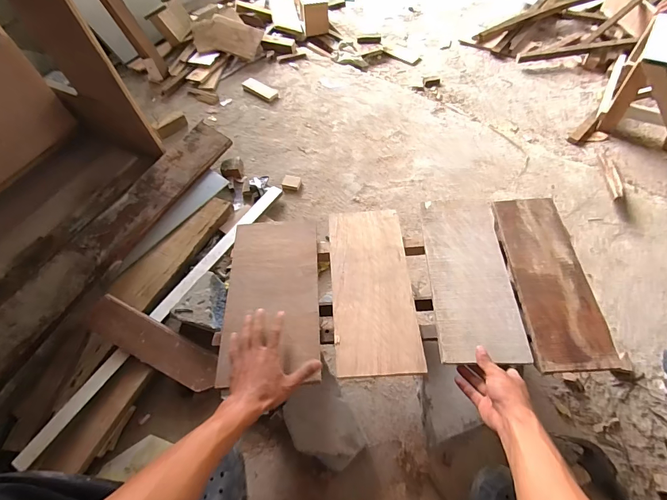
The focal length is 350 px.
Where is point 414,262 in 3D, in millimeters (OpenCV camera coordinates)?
(209, 32, 913)

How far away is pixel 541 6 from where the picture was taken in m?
1.548

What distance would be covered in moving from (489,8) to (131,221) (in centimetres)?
183.3

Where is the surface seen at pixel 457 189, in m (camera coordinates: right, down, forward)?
(0.369, -0.178, 1.045)

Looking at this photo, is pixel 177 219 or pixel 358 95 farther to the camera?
pixel 358 95

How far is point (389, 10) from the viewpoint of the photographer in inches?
70.01

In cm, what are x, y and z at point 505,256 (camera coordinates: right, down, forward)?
(33.5, 1.2, 68.6)

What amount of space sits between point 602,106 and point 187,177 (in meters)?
1.371

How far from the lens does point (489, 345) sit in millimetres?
595

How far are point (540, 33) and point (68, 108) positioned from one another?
1894mm

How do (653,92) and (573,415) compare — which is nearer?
(573,415)

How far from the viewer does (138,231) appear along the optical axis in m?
0.953

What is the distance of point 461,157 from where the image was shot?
3.656ft

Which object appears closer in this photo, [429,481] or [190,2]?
[429,481]

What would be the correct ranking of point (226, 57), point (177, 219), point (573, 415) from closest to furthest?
1. point (573, 415)
2. point (177, 219)
3. point (226, 57)

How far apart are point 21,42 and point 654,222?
7.160 ft

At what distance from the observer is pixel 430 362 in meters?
0.712

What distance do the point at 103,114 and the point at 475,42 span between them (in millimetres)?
1486

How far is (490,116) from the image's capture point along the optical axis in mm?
1267

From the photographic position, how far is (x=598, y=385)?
0.734 meters

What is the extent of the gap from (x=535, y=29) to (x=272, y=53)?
1112mm

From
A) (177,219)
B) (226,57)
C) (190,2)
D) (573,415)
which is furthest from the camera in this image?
(190,2)

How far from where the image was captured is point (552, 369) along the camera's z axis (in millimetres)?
574
